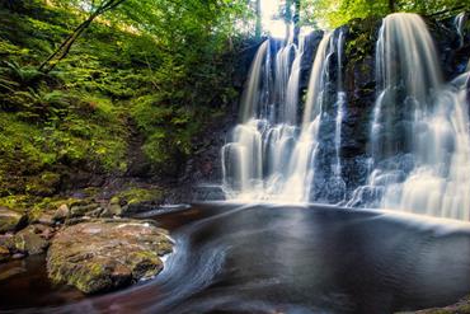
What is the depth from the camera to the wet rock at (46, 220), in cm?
593.0
